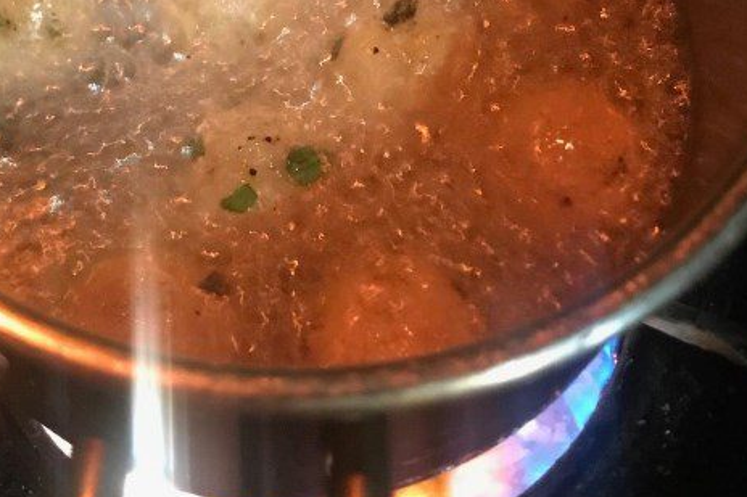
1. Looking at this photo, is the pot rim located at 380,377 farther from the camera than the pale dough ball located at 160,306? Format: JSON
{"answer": false}
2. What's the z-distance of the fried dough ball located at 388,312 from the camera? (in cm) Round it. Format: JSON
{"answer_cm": 30}
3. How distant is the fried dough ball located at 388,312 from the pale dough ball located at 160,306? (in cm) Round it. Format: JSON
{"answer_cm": 4}
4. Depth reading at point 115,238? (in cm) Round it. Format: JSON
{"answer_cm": 33}
